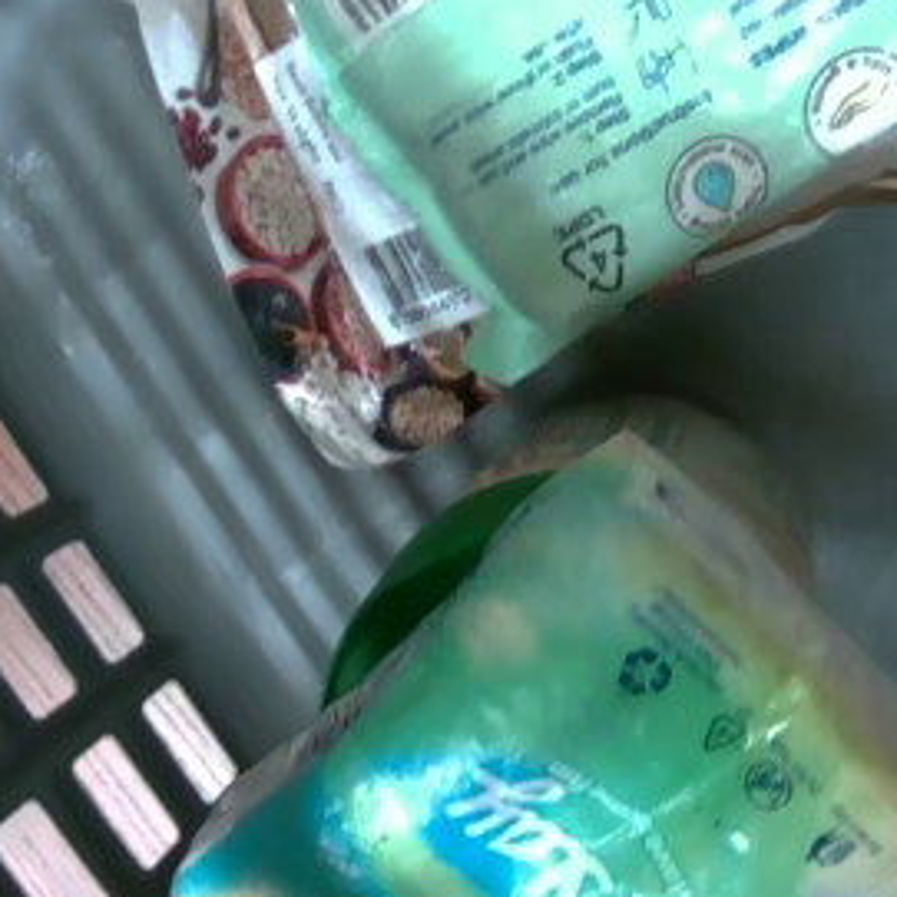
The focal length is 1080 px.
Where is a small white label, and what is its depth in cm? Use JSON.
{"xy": [415, 302], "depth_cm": 17.8}
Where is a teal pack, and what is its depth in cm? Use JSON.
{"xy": [613, 802], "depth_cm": 10.5}
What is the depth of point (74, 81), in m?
0.21
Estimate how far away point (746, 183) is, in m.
0.14
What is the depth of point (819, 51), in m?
0.13
